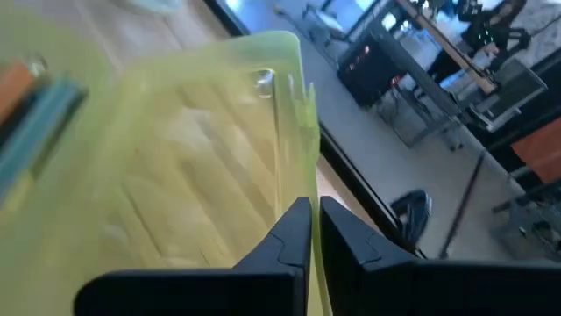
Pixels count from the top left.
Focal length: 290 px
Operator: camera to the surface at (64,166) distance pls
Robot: 0.189 metres.
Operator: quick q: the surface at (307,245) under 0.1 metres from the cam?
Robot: Yes.
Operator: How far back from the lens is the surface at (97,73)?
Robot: 0.239 metres.
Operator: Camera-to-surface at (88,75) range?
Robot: 0.233 metres.
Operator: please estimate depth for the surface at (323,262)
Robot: 0.090 metres.
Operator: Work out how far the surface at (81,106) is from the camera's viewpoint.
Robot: 0.216 metres.
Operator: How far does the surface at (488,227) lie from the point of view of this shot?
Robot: 2.587 metres.
